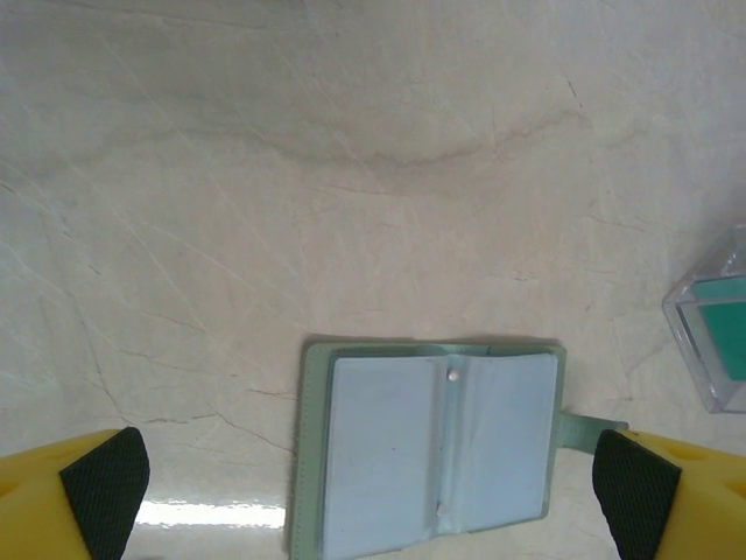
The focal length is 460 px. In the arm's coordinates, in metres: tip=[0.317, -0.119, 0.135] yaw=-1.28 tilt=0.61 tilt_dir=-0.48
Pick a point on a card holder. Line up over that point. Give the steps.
Card holder: at (431, 449)
Spot straight below the gripper: (249, 355)
Error right in the picture ~ 0.087 m
Error up in the picture ~ -0.053 m
Picture right, in the arm's axes = (cos(yaw), sin(yaw)) = (cos(-1.28), sin(-1.28)) = (0.287, -0.958)
Picture up, in the arm's axes = (-sin(yaw), cos(yaw)) = (0.958, 0.287)
Move = error right * picture right + error up * picture up = 0.087 * (0.287, -0.958) + (-0.053) * (0.958, 0.287) = (-0.026, -0.099) m
Goal = tip + move = (0.317, -0.119) + (-0.026, -0.099) = (0.291, -0.218) m
Distance to move = sqrt((-0.026)**2 + (-0.099)**2) = 0.102 m
Lined up before moving (within 0.02 m)? 0.102 >= 0.02, so no
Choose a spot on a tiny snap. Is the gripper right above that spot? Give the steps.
Tiny snap: at (452, 376)
Spot straight below the gripper: (249, 355)
Error right in the picture ~ 0.101 m
Error up in the picture ~ -0.019 m
Picture right, in the arm's axes = (cos(yaw), sin(yaw)) = (cos(-1.28), sin(-1.28)) = (0.287, -0.958)
Picture up, in the arm's axes = (-sin(yaw), cos(yaw)) = (0.958, 0.287)
Move = error right * picture right + error up * picture up = 0.101 * (0.287, -0.958) + (-0.019) * (0.958, 0.287) = (0.011, -0.102) m
Goal = tip + move = (0.317, -0.119) + (0.011, -0.102) = (0.328, -0.221) m
Distance to move = sqrt(0.011**2 + (-0.102)**2) = 0.103 m
Lined up (within 0.02 m)? 0.103 >= 0.02, so no
